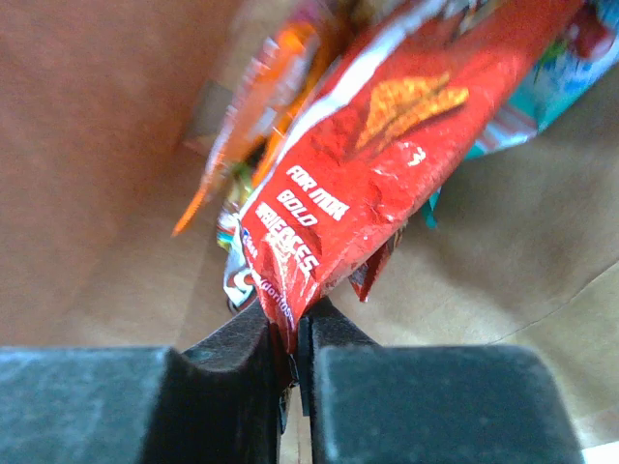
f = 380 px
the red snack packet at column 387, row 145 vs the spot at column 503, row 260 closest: the red snack packet at column 387, row 145
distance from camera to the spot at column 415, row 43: 13.1 cm
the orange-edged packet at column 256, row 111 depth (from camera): 20.5 cm
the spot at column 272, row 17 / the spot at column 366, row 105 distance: 21.5 cm
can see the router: N
